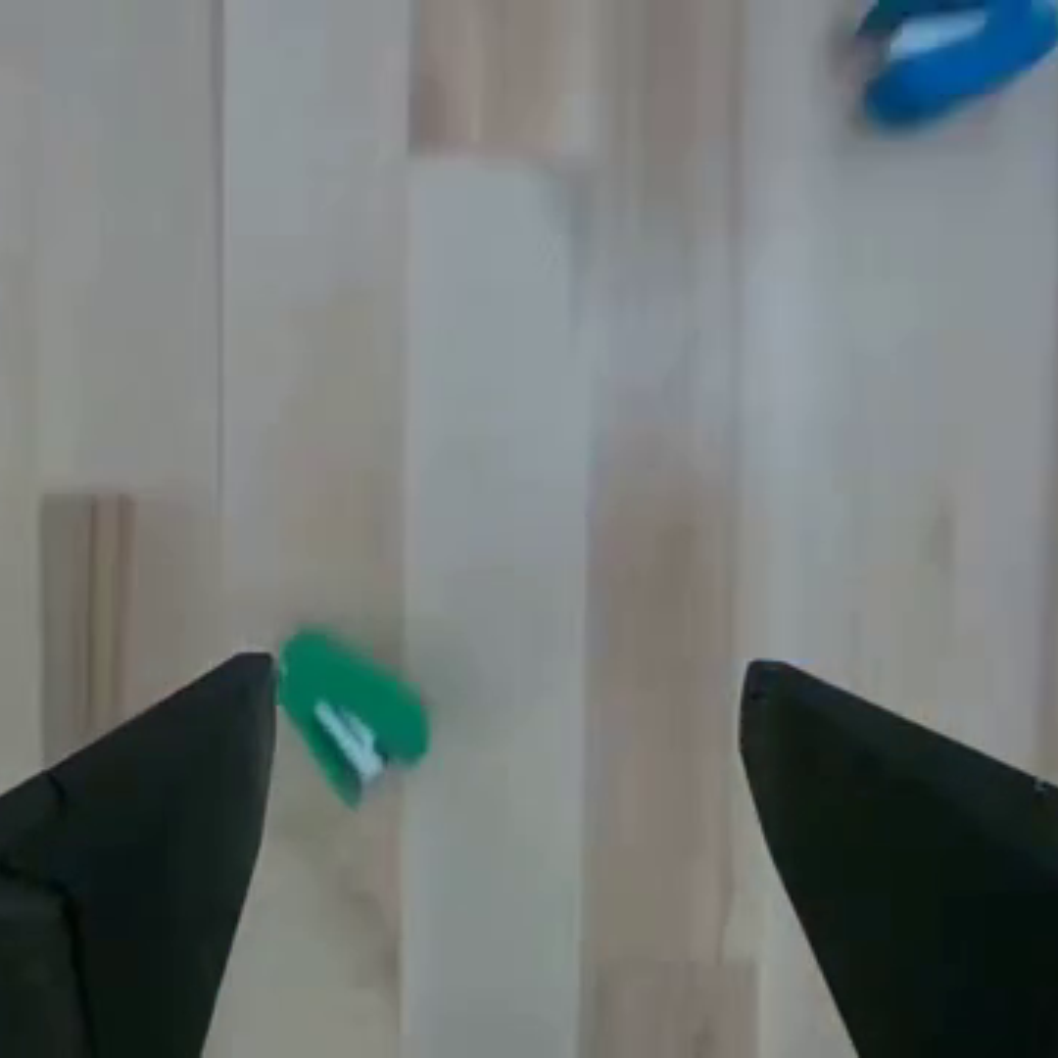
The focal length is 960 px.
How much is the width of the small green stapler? 2.5 cm
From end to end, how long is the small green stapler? 3.8 cm
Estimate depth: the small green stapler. 21.2 cm
